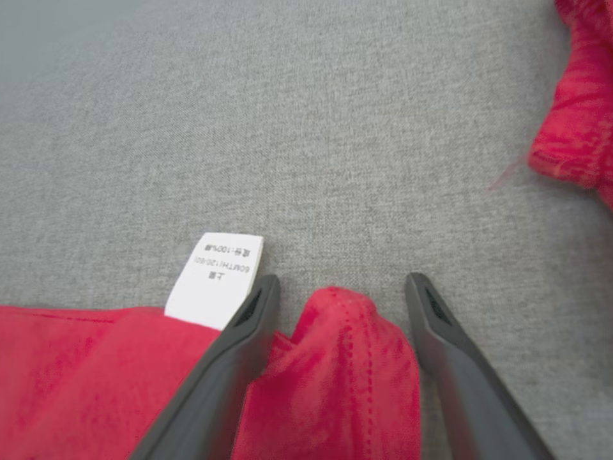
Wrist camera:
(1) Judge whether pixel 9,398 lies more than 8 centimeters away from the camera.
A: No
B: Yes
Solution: B
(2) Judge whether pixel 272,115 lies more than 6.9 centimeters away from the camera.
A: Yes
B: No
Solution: A
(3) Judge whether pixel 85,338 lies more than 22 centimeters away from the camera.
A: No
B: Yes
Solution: A
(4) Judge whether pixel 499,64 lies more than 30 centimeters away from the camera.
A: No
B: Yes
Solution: A
